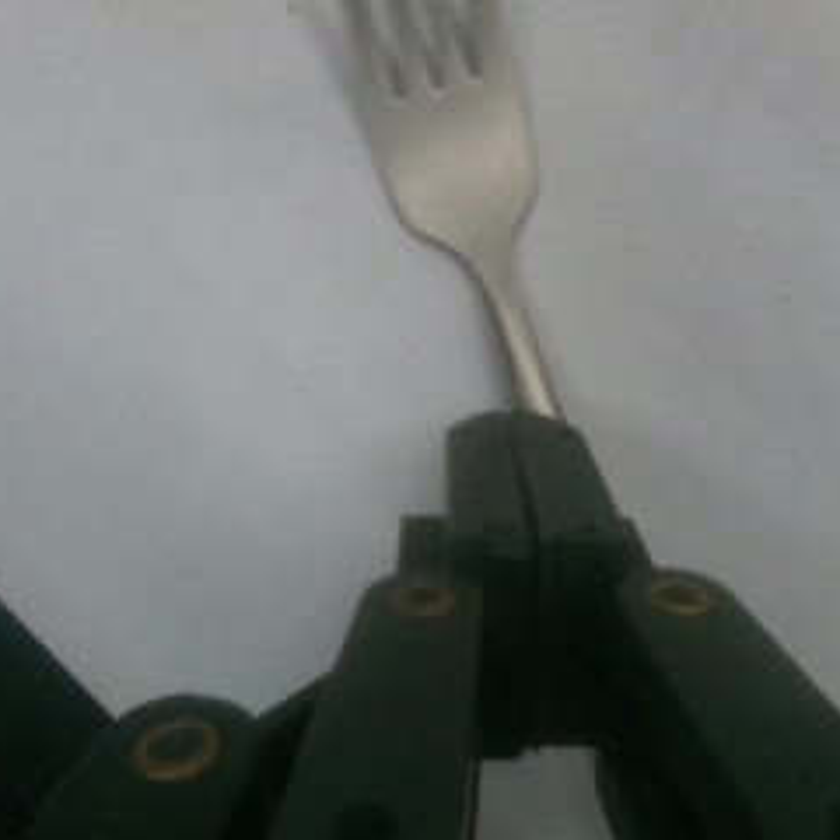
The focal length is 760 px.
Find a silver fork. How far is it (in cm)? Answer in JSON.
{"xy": [453, 120], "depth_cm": 11.9}
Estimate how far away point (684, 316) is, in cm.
11.5
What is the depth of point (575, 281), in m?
0.116
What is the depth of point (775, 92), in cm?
11.9
